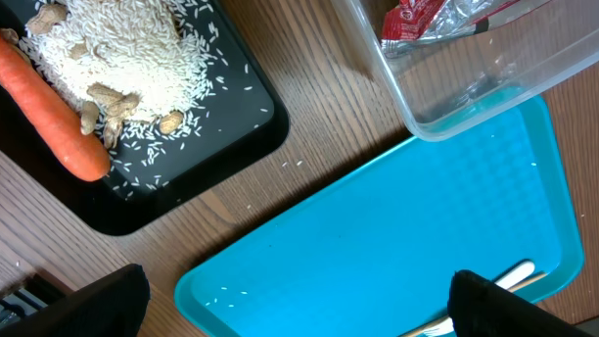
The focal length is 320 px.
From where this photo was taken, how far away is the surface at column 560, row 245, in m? 0.376m or so.
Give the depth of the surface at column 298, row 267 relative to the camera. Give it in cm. The depth is 35.2cm.
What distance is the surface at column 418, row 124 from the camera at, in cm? About 18.6cm.
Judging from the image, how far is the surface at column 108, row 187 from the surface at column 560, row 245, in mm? They're about 498mm apart.
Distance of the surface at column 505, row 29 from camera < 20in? Yes.
